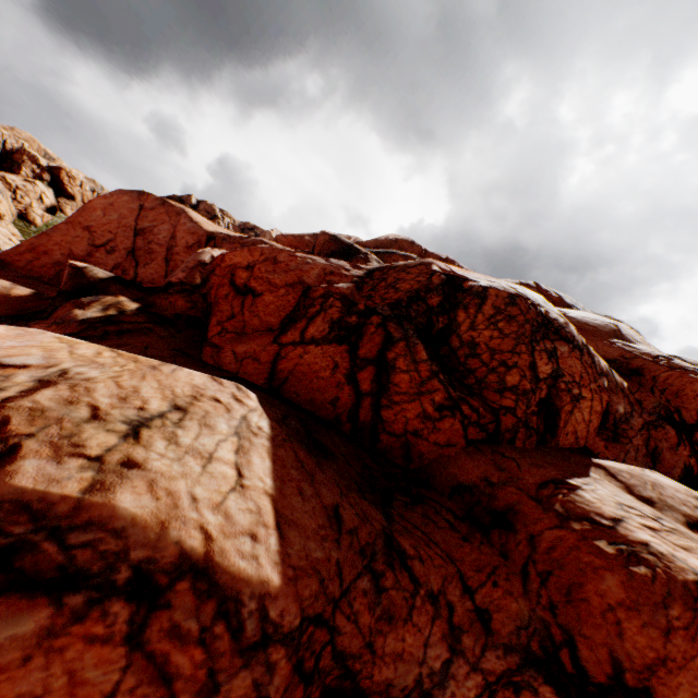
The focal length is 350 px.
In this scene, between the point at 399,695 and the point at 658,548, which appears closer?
the point at 399,695

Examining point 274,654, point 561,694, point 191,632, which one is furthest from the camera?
point 561,694

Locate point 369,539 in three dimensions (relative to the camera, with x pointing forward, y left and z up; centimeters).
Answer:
(718, -42, -392)

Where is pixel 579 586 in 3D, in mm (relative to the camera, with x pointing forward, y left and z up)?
(7941, -5249, -5398)

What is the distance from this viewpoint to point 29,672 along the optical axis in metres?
3.72

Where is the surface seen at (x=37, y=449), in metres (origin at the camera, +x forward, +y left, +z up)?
(4.63, 4.13, -1.34)

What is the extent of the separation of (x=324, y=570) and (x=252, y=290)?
449 inches

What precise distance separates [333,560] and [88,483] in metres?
4.06

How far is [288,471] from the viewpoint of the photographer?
691cm

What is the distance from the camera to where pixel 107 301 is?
15133 mm

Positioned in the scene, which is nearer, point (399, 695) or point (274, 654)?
point (274, 654)

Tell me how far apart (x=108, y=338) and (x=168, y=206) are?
838 inches

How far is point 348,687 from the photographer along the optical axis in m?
6.16

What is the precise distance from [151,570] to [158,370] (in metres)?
3.69

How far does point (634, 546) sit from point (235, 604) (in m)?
9.08

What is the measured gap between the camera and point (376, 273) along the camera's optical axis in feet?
50.8

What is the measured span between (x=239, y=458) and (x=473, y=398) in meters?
8.62

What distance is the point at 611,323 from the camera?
79.4 feet

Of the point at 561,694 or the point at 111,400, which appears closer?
the point at 111,400

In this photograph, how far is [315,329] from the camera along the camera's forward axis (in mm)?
12984

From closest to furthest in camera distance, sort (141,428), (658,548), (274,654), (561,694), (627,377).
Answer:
(274,654), (141,428), (561,694), (658,548), (627,377)

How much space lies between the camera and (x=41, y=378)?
18.9 feet

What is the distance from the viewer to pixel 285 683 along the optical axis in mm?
4977
